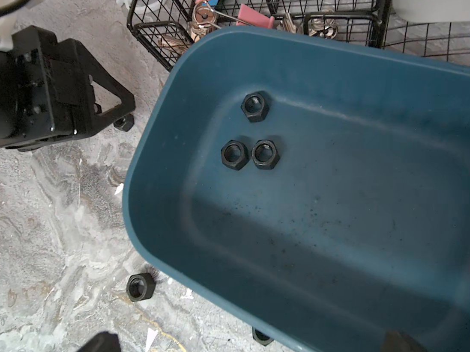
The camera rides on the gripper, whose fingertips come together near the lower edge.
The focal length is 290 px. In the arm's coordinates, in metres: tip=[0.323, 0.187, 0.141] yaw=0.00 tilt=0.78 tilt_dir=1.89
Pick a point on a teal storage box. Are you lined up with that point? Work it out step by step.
Teal storage box: at (371, 205)
Where the gripper would land if lowered straight down: (305, 305)
Error right in the image ~ 0.051 m
Error up in the image ~ 0.067 m
Image right, in the arm's axes = (cos(yaw), sin(yaw)) = (cos(0.00), sin(0.00)) = (1.000, 0.000)
Image up, in the arm's axes = (-sin(yaw), cos(yaw)) = (0.000, 1.000)
Move = error right * image right + error up * image up = 0.051 * (1.000, 0.000) + 0.067 * (0.000, 1.000) = (0.051, 0.067) m
Goal = tip + move = (0.323, 0.187) + (0.051, 0.067) = (0.374, 0.254) m
Distance to move = sqrt(0.051**2 + 0.067**2) = 0.084 m
Lined up (within 0.02 m)? 0.084 >= 0.02, so no
